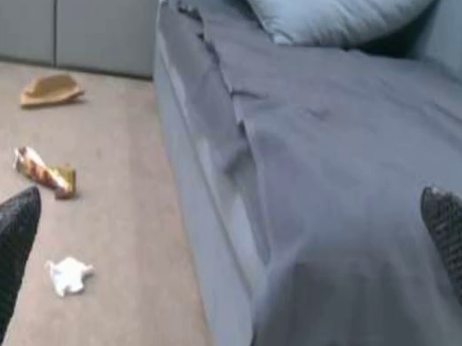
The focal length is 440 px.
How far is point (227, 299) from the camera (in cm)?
60.1
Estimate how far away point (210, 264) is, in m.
0.700
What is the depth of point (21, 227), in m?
0.104
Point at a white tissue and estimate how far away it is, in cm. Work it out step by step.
Pixel: (68, 273)
Edges: (52, 280), (92, 269)
Apparent size = sqrt((92 - 52)^2 + (280 - 269)^2) = 41 px
Real size ≈ 7.3 cm
Depth = focal length * real size / apparent size = 440 * 7.3 / 41 = 78.3 cm
